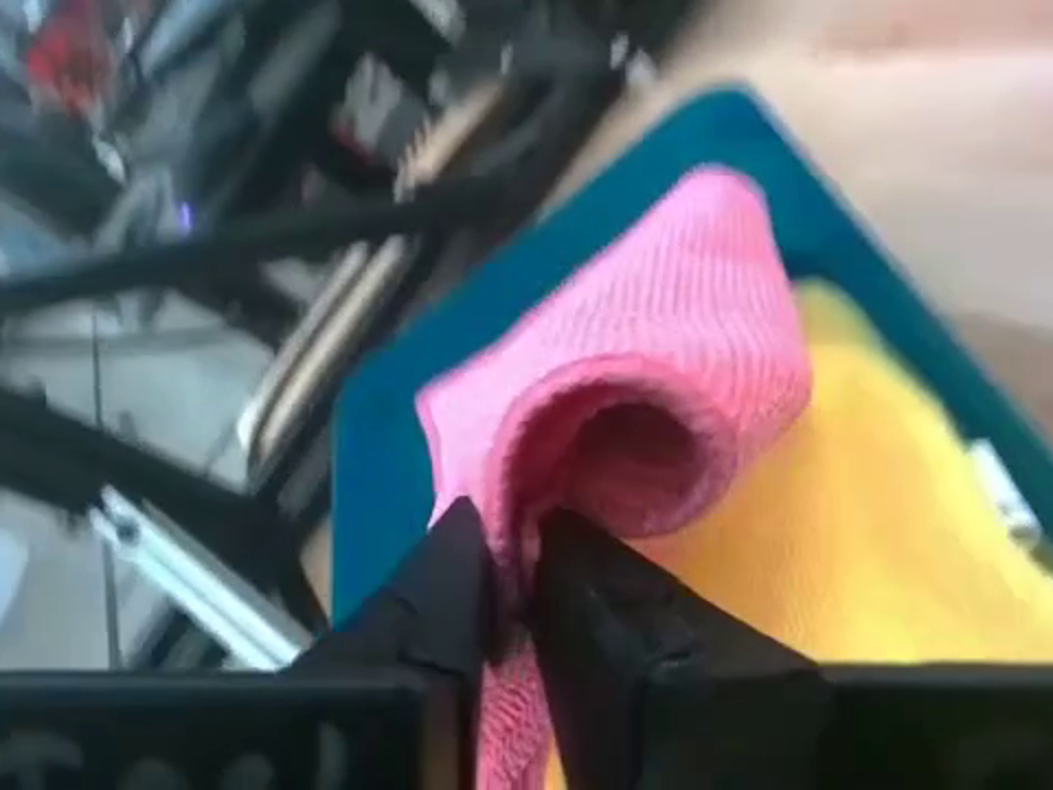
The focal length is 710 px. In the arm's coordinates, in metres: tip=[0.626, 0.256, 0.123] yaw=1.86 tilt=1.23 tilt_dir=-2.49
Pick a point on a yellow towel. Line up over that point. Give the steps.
Yellow towel: pixel (854, 551)
Spot straight below the gripper: (830, 706)
Gap right in the image ≈ 0.030 m
Gap up in the image ≈ 0.008 m
Image right, in the arm's axes = (cos(yaw), sin(yaw)) = (cos(1.86), sin(1.86)) = (-0.285, 0.958)
Image up, in the arm's axes = (-sin(yaw), cos(yaw)) = (-0.958, -0.285)
Move = gap right · image right + gap up · image up = 0.030 · (-0.285, 0.958) + 0.008 · (-0.958, -0.285) = (-0.016, 0.026) m
New position = tip + move = (0.626, 0.256) + (-0.016, 0.026) = (0.610, 0.282) m
Length of the move = √((-0.016)² + 0.026²) = 0.031 m
Already lined up (within 0.02 m)? 0.031 ≥ 0.02, so no
